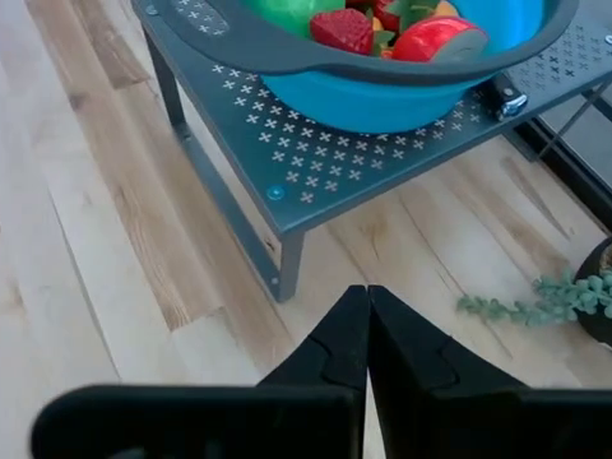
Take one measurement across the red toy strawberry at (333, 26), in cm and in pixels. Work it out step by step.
Real size ≈ 3.5 cm
Edges: (310, 22), (372, 34)
Apparent size = √((372 - 310)² + (34 - 22)²) = 63 px
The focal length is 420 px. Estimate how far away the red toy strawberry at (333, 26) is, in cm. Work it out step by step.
Distance = focal length × real size / apparent size = 420 × 3.5 / 63 = 23.3 cm
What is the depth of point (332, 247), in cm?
36.8
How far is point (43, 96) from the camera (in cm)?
41.1
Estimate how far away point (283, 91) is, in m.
0.23
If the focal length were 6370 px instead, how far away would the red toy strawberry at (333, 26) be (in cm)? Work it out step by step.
Distance = focal length × real size / apparent size = 6370 × 3.5 / 63 = 353.9 cm
